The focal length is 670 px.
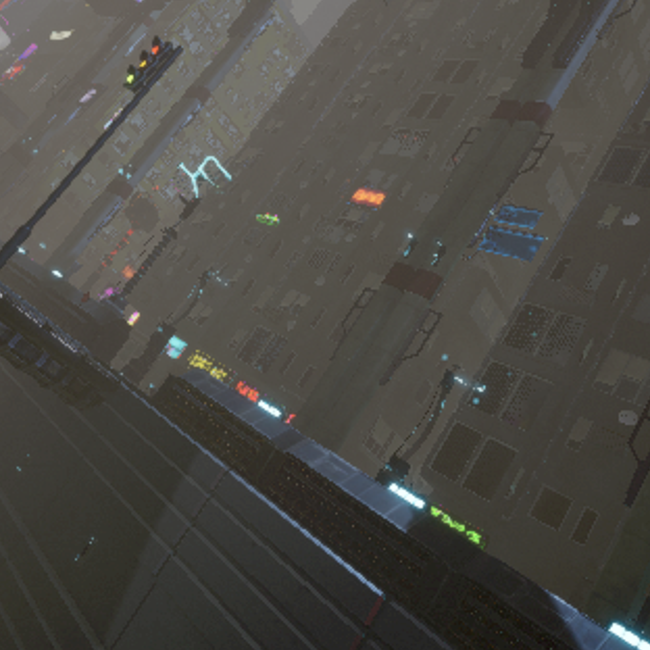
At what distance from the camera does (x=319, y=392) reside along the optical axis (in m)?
26.4

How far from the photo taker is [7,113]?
62.6 metres

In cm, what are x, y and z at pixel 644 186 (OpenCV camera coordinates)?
(1348, -631, 3139)

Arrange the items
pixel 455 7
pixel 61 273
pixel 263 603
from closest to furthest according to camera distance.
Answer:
pixel 263 603 < pixel 61 273 < pixel 455 7

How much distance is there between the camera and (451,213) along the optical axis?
2844 cm

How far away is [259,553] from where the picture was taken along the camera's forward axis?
62.4 feet

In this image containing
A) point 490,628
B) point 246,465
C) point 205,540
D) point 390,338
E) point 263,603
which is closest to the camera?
point 490,628

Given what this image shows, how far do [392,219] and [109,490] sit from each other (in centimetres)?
2290

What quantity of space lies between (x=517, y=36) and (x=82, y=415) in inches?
1354

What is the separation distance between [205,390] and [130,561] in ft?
19.3

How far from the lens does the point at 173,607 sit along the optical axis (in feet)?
64.2

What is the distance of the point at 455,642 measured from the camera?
16.4m

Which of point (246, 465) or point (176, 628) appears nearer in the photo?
point (176, 628)

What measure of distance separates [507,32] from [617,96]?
394 inches

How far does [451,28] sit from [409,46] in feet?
12.5

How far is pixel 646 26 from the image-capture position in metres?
47.5

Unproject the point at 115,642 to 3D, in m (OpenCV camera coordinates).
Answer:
(-6.05, 8.78, 19.88)

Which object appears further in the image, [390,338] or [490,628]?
[390,338]

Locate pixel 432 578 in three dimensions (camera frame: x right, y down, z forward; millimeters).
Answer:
(2221, 5586, 17387)

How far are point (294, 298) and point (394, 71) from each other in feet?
59.3

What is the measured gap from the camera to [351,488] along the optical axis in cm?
1964

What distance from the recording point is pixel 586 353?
97.3ft

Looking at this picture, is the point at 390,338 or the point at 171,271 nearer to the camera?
the point at 390,338
